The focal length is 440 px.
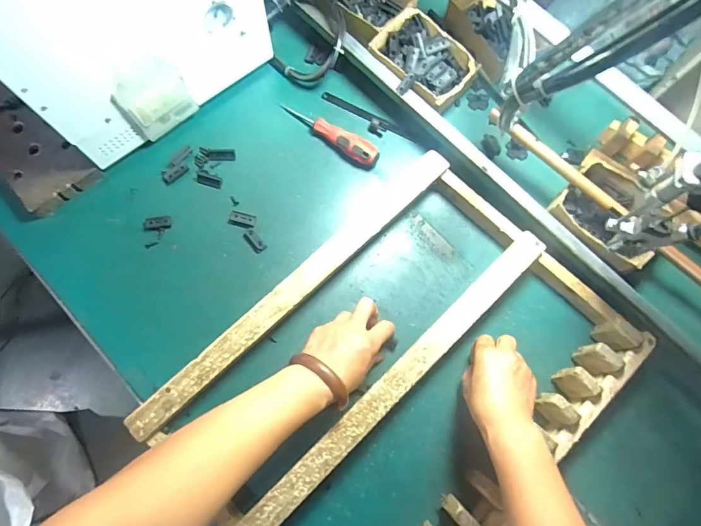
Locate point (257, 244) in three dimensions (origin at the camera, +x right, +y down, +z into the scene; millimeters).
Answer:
(-128, -26, 601)

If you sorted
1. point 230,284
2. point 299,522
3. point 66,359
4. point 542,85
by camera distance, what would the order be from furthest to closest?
point 66,359, point 230,284, point 299,522, point 542,85

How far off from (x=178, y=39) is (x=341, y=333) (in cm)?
40.5

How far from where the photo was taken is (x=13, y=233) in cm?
59.1

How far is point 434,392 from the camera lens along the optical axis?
0.56 metres

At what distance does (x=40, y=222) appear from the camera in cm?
59.9

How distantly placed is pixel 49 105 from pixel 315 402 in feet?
1.42

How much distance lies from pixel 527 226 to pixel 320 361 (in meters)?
0.33

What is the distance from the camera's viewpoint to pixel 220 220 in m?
0.61

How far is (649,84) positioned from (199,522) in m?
1.00

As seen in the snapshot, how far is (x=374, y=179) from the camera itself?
62.9cm

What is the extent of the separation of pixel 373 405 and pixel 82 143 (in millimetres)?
484

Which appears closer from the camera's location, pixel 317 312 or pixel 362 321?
pixel 362 321

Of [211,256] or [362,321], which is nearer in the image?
[362,321]

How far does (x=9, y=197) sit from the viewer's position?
1.990 ft

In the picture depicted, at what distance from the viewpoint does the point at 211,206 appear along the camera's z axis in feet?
2.03

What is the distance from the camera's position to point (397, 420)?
54.6cm

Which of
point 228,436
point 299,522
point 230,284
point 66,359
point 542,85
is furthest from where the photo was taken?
point 66,359

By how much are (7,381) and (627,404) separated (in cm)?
163.1

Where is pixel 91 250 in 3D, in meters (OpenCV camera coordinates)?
(-0.354, -0.017, 0.597)

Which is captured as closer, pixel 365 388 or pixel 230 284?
pixel 365 388

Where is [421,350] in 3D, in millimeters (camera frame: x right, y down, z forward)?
(85, 104, 525)

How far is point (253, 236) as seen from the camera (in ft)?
1.99
